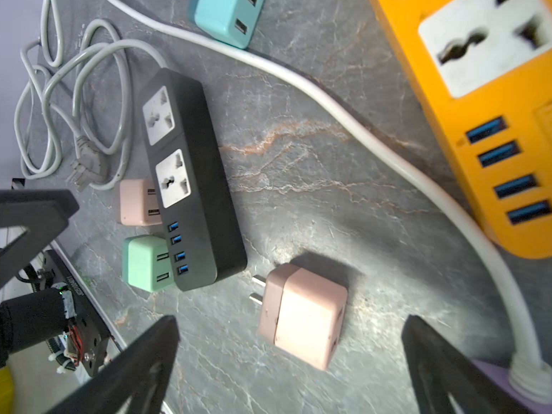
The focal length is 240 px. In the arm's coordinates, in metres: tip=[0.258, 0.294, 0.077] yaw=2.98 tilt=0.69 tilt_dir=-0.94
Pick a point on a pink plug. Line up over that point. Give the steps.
Pink plug: pixel (304, 316)
Where the gripper would land: (329, 287)
Offset right in the image ~ -0.011 m
Offset up in the image ~ -0.014 m
Image right, in the arm's axes = (cos(yaw), sin(yaw)) = (cos(2.98), sin(2.98)) = (-0.987, 0.161)
Image up, in the arm's axes = (-sin(yaw), cos(yaw)) = (-0.161, -0.987)
Move = offset right * image right + offset up * image up = -0.011 * (-0.987, 0.161) + (-0.014) * (-0.161, -0.987) = (0.013, 0.012) m
New position = tip + move = (0.258, 0.294) + (0.013, 0.012) = (0.271, 0.306) m
Length of the move = sqrt(0.013**2 + 0.012**2) = 0.018 m
Lined up before moving (within 0.02 m)? 0.018 < 0.02, so yes
